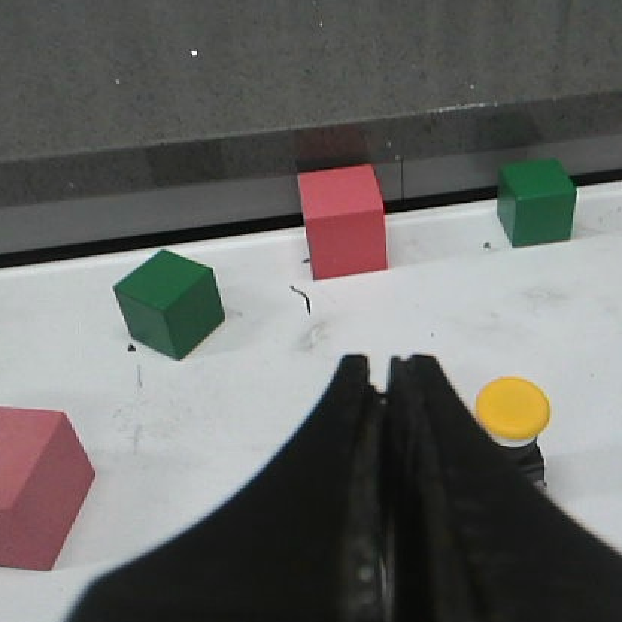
Q1. Getting the green cube near column 167, row 300 to the big pink block near column 5, row 479 means moving it which way on screen, right or left?
A1. Left

Q2. For the big pink block near column 5, row 479 to reach the green cube near column 167, row 300, which vertical direction in the image does it need to move?
A2. Up

Q3. Does the width of the green cube near column 167, row 300 fall short of 40 mm?
A3. No

